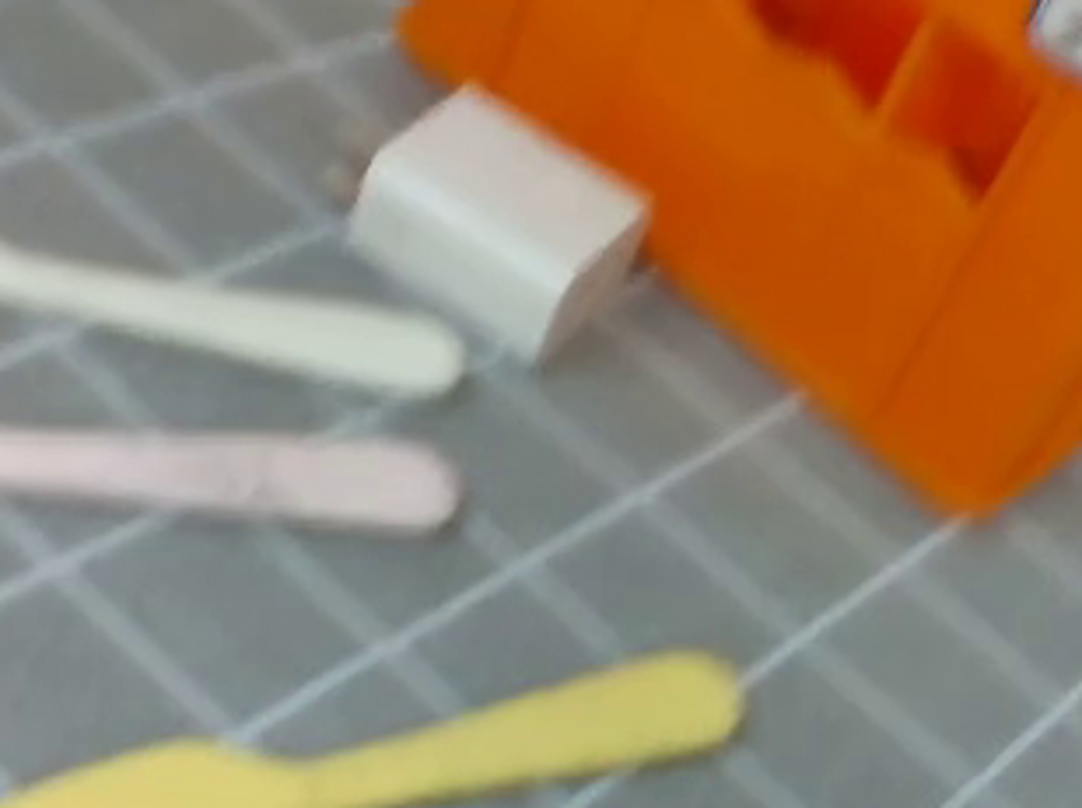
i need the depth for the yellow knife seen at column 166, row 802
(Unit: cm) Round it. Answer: Around 37 cm
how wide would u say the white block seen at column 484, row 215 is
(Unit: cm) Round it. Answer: Around 6 cm
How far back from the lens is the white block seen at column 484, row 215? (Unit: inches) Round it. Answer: Around 18 in
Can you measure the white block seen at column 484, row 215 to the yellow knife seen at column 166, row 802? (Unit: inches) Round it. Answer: Around 6 in
